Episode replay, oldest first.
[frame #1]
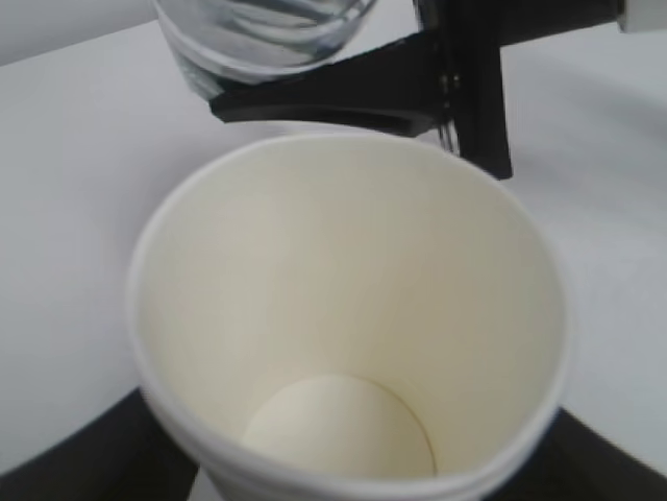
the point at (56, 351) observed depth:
0.20m
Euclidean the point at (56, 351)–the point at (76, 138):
0.15m
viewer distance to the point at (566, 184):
0.30m
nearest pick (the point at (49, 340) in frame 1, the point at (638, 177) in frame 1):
the point at (49, 340) in frame 1
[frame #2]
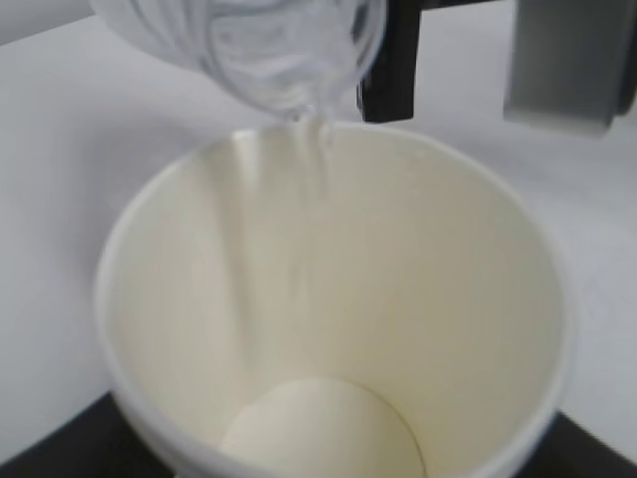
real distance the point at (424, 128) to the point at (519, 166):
0.06m
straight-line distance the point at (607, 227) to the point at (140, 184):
0.24m
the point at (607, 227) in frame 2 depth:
0.27m
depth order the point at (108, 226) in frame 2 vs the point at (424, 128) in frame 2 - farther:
the point at (424, 128) in frame 2
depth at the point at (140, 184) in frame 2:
0.28m
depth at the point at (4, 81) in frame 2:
0.34m
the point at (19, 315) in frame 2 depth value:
0.22m
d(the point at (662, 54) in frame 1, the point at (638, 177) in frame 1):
0.20m
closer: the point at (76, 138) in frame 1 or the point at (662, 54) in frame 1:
the point at (76, 138) in frame 1
